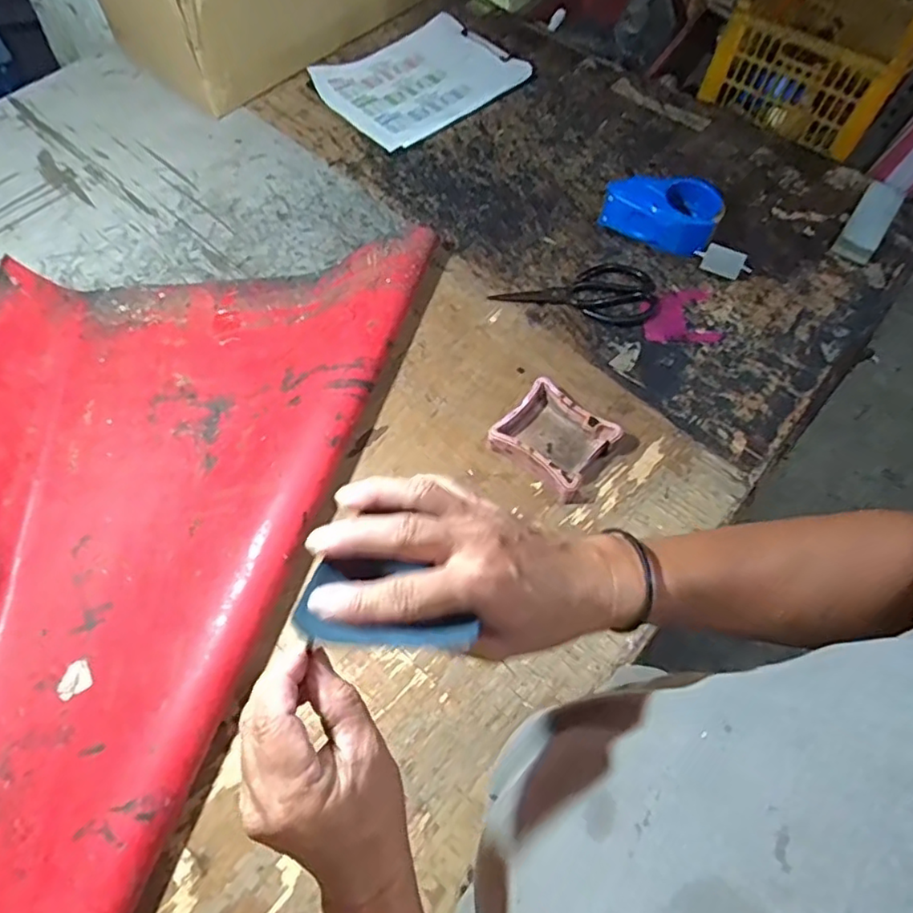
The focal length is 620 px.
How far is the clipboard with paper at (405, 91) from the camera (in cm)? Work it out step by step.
Edges: (307, 68), (532, 74)
Physical size ≈ 37.4 cm
Apparent size = sqrt((532 - 307)^2 + (74 - 68)^2) = 225 px
Distance = focal length * physical size / apparent size = 620 * 37.4 / 225 = 103.1 cm
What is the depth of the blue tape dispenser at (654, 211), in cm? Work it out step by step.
Edges: (599, 216), (722, 216)
Physical size ≈ 17.6 cm
Apparent size = 722 - 599 = 123 px
Distance = focal length * physical size / apparent size = 620 * 17.6 / 123 = 88.7 cm
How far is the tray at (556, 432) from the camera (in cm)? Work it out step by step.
Edges: (491, 426), (578, 493)
Physical size ≈ 12.8 cm
Apparent size = sqrt((578 - 491)^2 + (493 - 426)^2) = 110 px
Distance = focal length * physical size / apparent size = 620 * 12.8 / 110 = 72.1 cm
